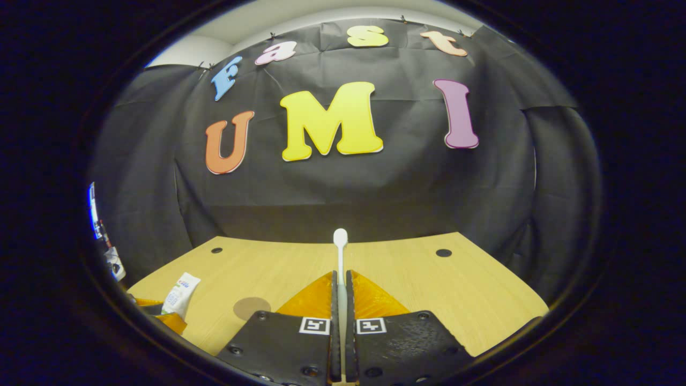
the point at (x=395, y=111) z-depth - 515 mm.
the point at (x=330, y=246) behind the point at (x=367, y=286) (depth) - 511 mm.
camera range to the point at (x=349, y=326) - 67 mm.
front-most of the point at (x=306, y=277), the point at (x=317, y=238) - The point at (x=306, y=277).
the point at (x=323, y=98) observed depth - 556 mm.
